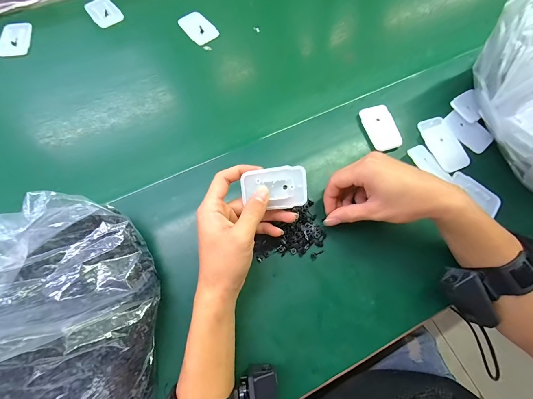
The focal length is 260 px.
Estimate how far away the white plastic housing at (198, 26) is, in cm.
43.5
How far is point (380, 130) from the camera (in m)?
0.36
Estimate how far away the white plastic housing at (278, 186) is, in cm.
27.9
